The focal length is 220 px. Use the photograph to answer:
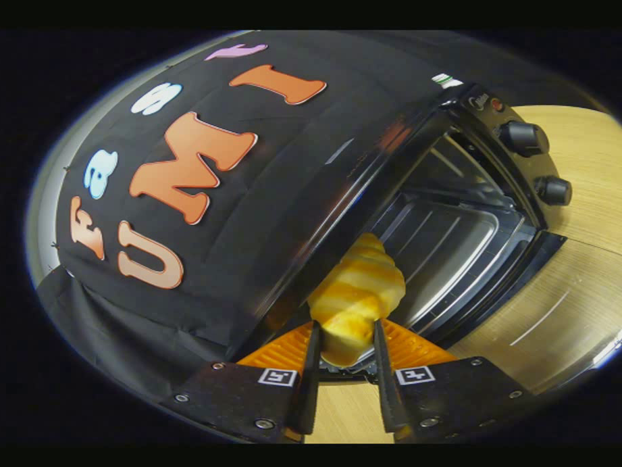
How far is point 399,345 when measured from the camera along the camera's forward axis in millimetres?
93

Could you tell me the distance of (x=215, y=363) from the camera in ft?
0.240

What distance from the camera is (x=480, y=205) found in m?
0.154

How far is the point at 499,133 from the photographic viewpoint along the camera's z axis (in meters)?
0.084

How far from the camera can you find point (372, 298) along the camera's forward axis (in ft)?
0.439

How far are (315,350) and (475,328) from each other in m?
0.158

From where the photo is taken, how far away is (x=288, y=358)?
0.301ft

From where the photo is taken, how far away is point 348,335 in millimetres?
120

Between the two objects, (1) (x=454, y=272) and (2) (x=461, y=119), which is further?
(1) (x=454, y=272)

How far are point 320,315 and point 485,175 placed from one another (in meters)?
0.159

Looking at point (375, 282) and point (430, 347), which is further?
point (375, 282)

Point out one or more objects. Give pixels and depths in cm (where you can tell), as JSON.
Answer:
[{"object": "wire rack", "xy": [442, 244]}, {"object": "black cloth wall", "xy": [234, 251]}, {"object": "light wooden tabletop", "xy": [591, 263]}, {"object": "black toaster oven", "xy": [341, 190]}, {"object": "golden croissant", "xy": [358, 290], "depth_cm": 13.6}]

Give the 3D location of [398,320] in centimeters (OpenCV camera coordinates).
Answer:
(8.0, 9.4, 18.2)

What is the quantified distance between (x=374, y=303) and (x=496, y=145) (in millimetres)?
141

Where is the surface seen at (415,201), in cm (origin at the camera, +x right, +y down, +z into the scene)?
(14.5, -5.4, 28.7)

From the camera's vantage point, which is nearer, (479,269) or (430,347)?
(430,347)

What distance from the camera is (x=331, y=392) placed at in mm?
270
